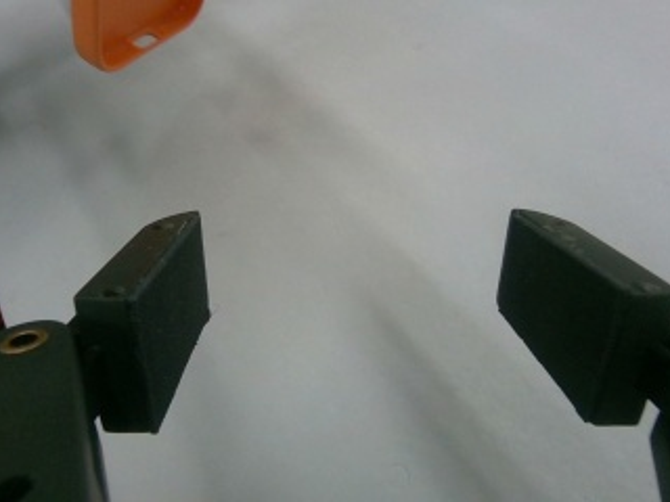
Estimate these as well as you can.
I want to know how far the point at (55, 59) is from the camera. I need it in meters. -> approx. 0.318 m
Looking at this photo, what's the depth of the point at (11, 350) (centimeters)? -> approx. 6.6 cm
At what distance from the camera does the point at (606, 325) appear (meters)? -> approx. 0.076 m
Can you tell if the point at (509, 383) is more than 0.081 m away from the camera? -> yes
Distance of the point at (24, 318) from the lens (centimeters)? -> approx. 20.3 cm
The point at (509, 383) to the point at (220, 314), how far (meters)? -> approx. 0.111 m
